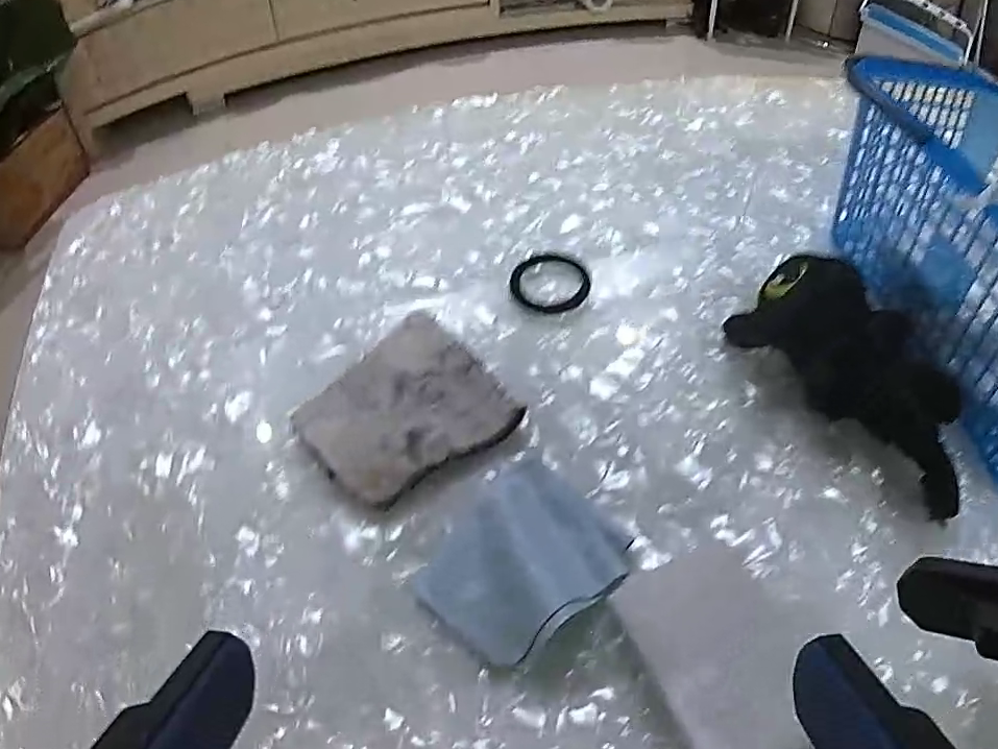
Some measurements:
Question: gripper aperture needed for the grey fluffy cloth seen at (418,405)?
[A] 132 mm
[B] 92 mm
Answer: B

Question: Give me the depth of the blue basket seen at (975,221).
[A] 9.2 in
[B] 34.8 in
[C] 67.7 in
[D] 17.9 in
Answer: A

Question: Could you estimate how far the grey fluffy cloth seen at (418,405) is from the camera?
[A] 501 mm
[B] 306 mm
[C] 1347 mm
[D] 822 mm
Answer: B

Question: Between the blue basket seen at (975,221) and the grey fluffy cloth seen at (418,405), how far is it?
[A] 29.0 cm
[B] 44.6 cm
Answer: A

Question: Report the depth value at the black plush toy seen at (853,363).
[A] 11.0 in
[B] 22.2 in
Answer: A

